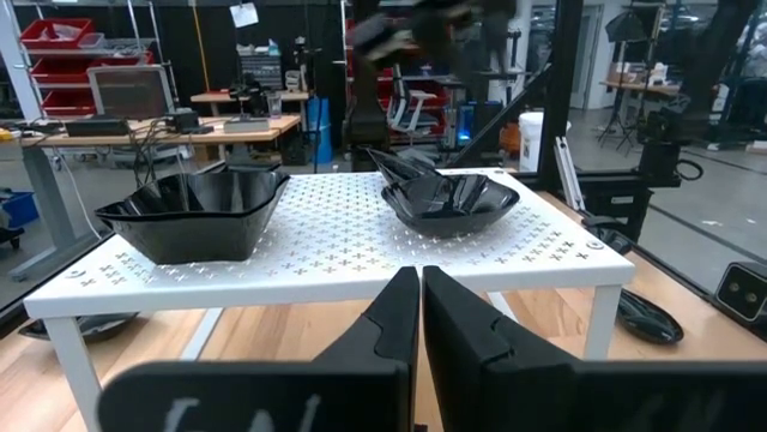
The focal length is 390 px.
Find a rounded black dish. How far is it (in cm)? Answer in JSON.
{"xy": [453, 202], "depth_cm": 28.2}
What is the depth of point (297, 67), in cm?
486.7
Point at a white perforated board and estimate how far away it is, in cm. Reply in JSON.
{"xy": [337, 245], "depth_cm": 24.3}
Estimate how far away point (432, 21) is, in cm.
30.7
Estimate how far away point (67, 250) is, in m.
2.622
